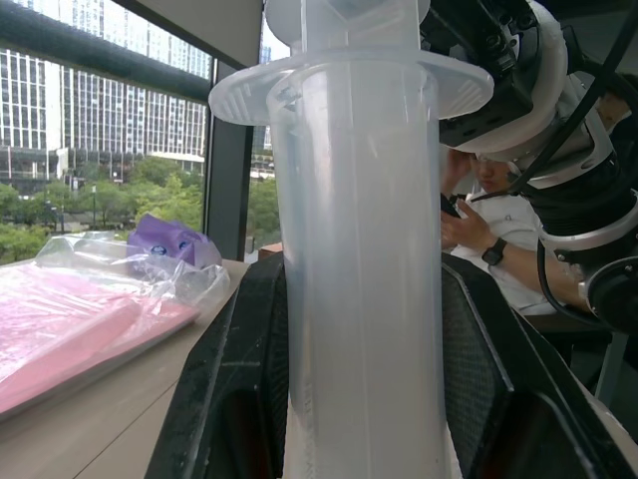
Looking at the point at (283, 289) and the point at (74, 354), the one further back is the point at (74, 354).
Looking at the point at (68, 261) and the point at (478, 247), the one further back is the point at (478, 247).
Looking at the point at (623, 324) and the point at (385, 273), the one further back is the point at (623, 324).
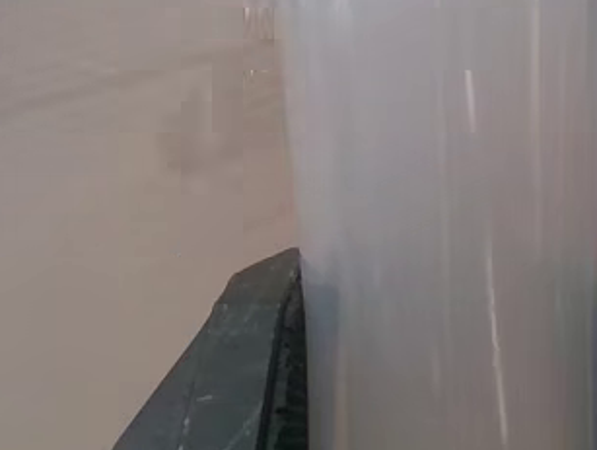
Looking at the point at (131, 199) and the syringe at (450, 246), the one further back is the point at (131, 199).
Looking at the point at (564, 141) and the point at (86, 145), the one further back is the point at (86, 145).
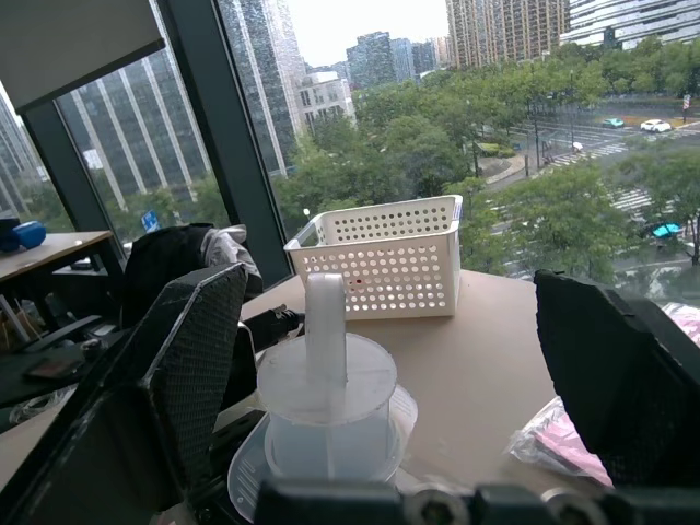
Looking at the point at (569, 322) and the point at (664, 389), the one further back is the point at (569, 322).
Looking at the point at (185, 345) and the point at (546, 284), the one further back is the point at (546, 284).
